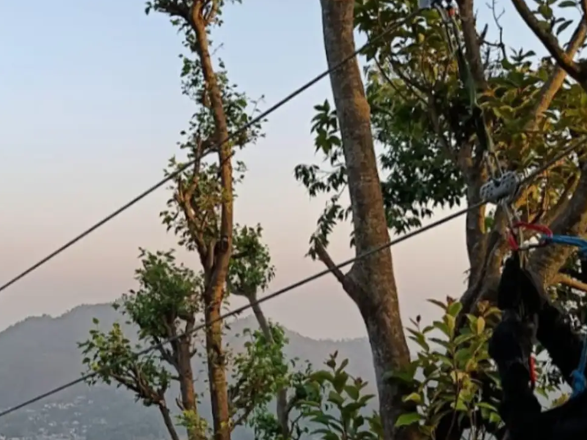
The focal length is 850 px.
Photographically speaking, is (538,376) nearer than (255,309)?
Yes

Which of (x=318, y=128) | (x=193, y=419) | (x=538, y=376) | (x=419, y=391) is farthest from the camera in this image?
(x=193, y=419)

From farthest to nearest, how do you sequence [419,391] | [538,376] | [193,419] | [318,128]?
[193,419] > [318,128] > [419,391] > [538,376]

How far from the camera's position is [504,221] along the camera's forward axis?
290cm

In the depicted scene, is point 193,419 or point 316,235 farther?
point 193,419

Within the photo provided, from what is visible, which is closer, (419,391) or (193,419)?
(419,391)

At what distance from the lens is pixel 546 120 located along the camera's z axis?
4070 millimetres

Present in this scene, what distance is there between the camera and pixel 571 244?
2.23 meters

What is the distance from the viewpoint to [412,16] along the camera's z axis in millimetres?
3594

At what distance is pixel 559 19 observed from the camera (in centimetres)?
406

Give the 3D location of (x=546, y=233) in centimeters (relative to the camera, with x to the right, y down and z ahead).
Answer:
(62, 4, 231)

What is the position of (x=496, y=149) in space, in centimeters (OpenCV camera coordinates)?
(83, -29, 386)

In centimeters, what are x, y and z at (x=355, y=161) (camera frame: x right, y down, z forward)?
(26, -26, 394)

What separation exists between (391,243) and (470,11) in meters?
1.18

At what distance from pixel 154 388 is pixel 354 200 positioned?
3303mm

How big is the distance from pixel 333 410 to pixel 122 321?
297 cm

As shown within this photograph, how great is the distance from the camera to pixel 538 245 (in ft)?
8.45

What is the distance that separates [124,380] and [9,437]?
2943 centimetres

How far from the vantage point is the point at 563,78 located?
3.96 m

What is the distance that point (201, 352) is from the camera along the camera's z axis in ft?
22.6

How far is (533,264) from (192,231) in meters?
3.68

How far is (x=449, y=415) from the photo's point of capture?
3.64 m

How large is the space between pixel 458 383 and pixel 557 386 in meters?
2.58
